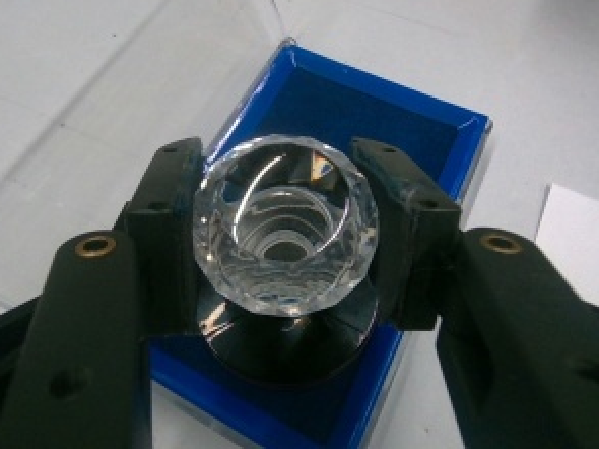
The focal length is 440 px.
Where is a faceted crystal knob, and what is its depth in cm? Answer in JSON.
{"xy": [285, 208], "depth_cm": 9.9}
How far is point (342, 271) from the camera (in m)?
0.09
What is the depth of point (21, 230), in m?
0.16
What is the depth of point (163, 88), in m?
0.19
